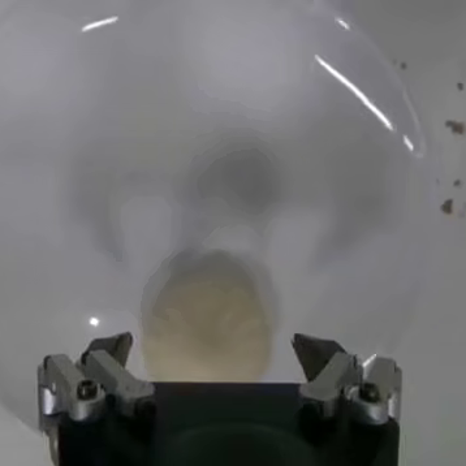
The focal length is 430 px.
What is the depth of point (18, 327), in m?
0.273
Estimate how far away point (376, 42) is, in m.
0.290
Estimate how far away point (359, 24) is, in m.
0.289
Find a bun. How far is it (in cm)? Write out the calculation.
Pixel: (206, 316)
Opposite edges: (142, 315), (275, 315)
Size in pixels = 275 - 142 = 133 px
Real size ≈ 8.8 cm
Depth = focal length × real size / size in pixels = 430 × 8.8 / 133 = 28.5 cm
